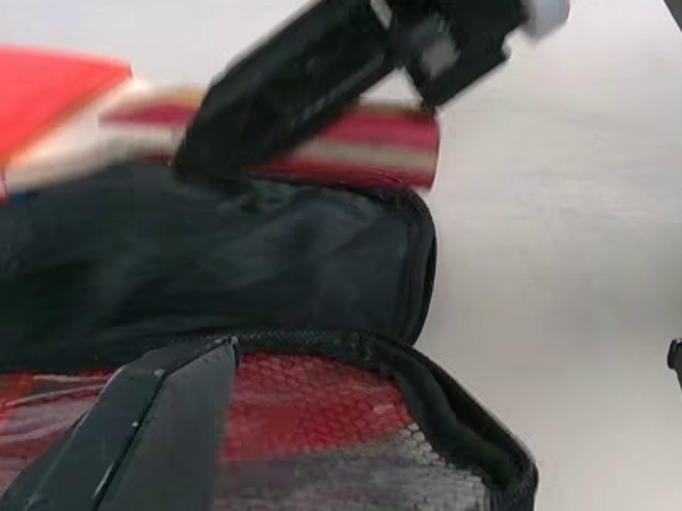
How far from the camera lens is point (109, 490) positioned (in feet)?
0.204

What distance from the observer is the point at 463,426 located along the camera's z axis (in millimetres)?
174

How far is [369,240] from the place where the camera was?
0.244m

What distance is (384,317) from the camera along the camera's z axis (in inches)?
8.80

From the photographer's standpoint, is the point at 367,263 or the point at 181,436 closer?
the point at 181,436

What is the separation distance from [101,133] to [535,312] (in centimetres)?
15.5

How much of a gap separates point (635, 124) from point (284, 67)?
222 millimetres

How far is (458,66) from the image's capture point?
183 mm

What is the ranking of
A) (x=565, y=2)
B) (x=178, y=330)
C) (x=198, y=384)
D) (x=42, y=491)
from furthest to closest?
(x=178, y=330) → (x=565, y=2) → (x=198, y=384) → (x=42, y=491)

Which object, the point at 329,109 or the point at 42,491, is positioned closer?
the point at 42,491

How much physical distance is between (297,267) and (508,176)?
0.114 meters

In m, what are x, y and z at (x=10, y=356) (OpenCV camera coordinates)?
(-0.104, 0.032, 0.214)

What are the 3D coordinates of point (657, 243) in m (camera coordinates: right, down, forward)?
(0.125, -0.005, 0.250)

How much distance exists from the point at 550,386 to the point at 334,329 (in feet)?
0.233

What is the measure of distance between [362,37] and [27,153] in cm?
12.0

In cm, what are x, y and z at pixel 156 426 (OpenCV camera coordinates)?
(-2.0, 1.9, 7.2)

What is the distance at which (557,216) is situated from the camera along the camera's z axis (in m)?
0.269

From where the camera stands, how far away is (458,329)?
225 mm

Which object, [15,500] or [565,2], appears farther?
[565,2]

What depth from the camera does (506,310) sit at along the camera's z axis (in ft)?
0.755

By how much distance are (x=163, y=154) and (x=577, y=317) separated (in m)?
0.147

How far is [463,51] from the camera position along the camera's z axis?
179 mm

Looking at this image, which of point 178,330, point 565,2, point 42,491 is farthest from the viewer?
point 178,330
